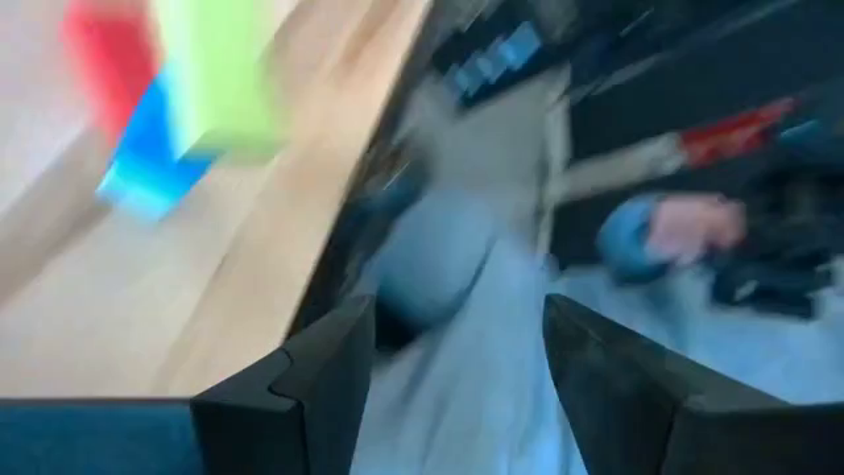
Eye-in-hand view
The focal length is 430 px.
### If the green block located at (224, 119) had to be moved to sit on the centre marker, should it go right or left?
a. left
b. right
b

### If a scanner read this picture from top to bottom, which of the red block located at (107, 33) or the green block located at (224, 119) would get scanned first?
a. the green block
b. the red block
b

### To touch the red block located at (107, 33), would the camera have to travel farther than the green block located at (224, 119) is from it?
a. no
b. yes
b

### If an object at the centre and the blue block located at (150, 178) were listed from left to right, would the blue block located at (150, 178) be listed after or before the centre object?
a. before
b. after
a

### After a quarter turn clockwise of the image, which of the blue block located at (150, 178) or the red block located at (107, 33) lies closer to the right edge?
a. the red block
b. the blue block
a

### Seen from the wrist camera, should the robot steer its gripper left or right to retreat from the blue block located at (150, 178)?
a. left
b. right
b

